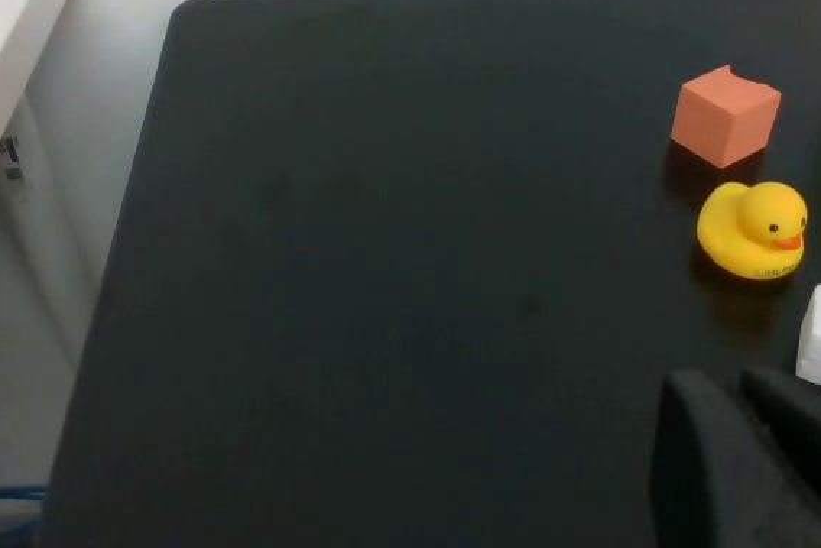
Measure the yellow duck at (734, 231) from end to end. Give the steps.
Physical span ~ 4.8 cm
Endpoints: (697, 231), (802, 231)
Apparent span = 802 - 697 = 105 px
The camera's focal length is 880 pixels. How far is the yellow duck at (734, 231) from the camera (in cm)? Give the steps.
Distance from the camera = focal length * physical span / apparent span = 880 * 4.8 / 105 = 40.2 cm
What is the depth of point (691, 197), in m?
0.48
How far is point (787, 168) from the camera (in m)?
0.50
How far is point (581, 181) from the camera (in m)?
0.49
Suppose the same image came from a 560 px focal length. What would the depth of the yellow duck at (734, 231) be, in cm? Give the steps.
Distance from the camera = focal length * physical span / apparent span = 560 * 4.8 / 105 = 25.6 cm
